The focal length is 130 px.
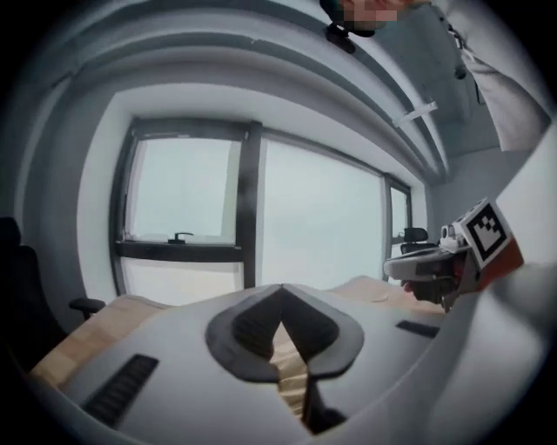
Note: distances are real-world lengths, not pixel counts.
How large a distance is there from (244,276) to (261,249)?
21.7 centimetres

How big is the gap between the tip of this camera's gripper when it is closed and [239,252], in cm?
71.9

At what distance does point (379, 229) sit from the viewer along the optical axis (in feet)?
4.592

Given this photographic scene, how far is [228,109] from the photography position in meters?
0.644

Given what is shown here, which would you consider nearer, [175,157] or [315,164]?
[175,157]

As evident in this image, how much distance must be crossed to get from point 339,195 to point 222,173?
101.8 cm

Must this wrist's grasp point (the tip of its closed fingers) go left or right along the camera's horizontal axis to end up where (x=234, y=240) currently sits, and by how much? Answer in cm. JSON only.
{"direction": "left", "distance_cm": 28.3}

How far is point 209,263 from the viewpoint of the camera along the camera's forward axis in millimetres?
755

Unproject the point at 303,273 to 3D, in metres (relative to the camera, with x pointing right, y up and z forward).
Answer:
(0.189, -0.421, 0.998)

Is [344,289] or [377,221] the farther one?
[377,221]

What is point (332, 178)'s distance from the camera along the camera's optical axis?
1134 mm

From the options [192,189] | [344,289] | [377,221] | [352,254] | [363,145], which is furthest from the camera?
[377,221]

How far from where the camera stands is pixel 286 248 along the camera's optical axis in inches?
37.74

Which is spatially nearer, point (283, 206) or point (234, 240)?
point (234, 240)

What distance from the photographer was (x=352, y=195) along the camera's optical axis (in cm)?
122.5

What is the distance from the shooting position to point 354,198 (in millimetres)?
1239

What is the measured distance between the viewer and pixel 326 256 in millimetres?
1083

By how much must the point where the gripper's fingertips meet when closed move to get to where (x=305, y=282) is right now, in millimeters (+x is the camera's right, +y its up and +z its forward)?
(199, -455, 890)

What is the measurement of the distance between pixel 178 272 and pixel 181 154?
2.563 ft

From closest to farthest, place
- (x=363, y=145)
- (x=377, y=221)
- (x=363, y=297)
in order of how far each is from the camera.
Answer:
(x=363, y=297)
(x=363, y=145)
(x=377, y=221)

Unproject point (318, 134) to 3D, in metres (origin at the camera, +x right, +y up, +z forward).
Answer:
(0.304, 0.688, 0.904)

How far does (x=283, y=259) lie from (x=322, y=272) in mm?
396

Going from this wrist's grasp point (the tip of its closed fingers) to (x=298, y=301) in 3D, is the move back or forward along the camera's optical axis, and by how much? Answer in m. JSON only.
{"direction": "back", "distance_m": 0.024}

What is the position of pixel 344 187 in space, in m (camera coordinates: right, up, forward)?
(0.633, 0.331, 1.189)

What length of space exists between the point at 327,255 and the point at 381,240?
36.88 inches

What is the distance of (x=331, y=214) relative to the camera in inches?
43.90

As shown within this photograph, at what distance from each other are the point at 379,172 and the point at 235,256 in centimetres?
184.9
